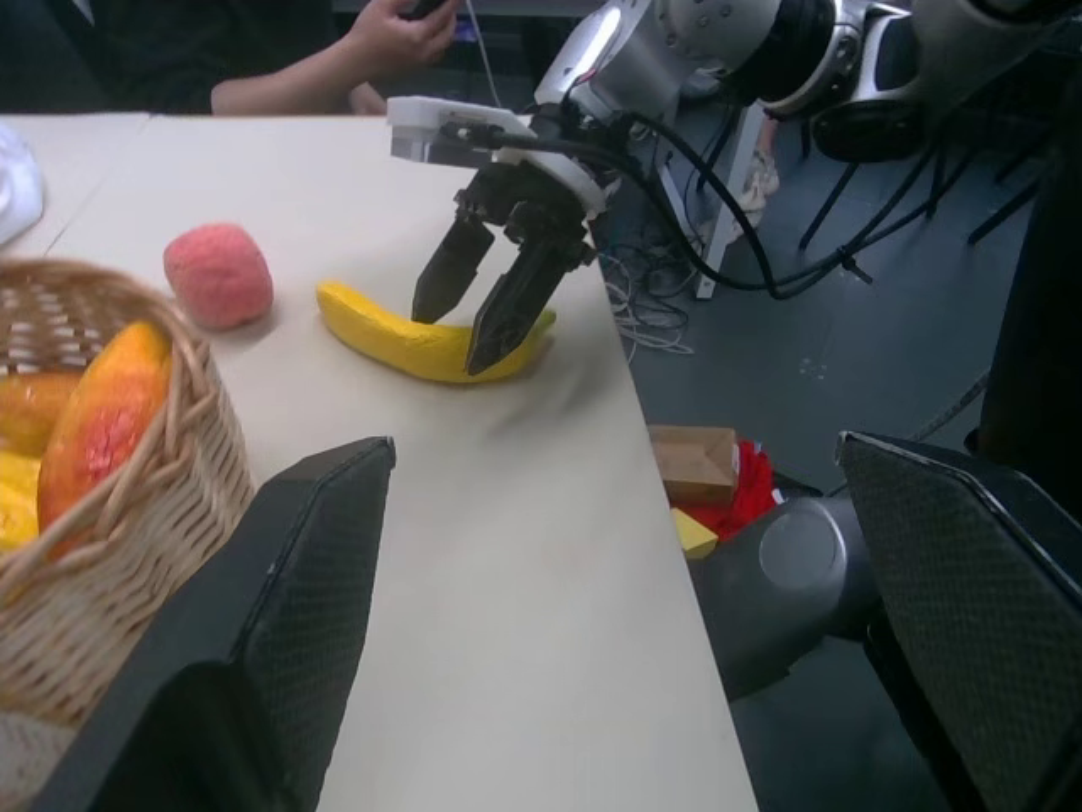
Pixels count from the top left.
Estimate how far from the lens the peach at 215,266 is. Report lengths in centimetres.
38.2 cm
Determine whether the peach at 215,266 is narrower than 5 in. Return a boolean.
true
